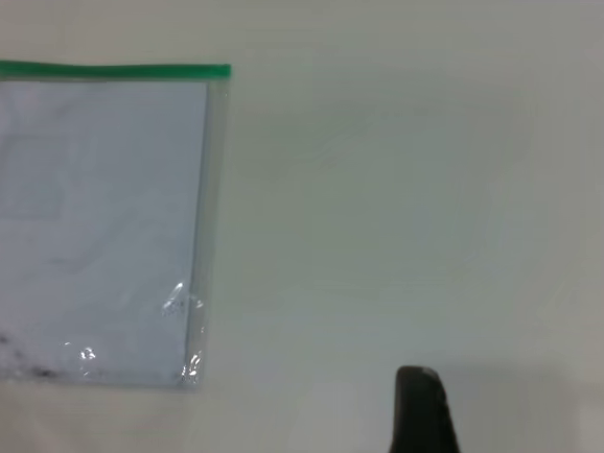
**Question:** distance from camera to the bag @ (93, 222)? Give it in millimeters. A rough figure will do.
**Answer:** About 457 millimetres

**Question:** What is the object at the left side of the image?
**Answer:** A clear zip bag

**Question:** does the camera sit more than 200 millimetres from the spot at (459, 333)
**Answer:** Yes

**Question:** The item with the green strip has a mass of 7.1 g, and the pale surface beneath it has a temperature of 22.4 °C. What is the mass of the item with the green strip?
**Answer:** 7.1 g

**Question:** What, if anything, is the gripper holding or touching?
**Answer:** Nothing visible

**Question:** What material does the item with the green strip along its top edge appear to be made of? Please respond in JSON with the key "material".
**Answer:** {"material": "clear plastic"}

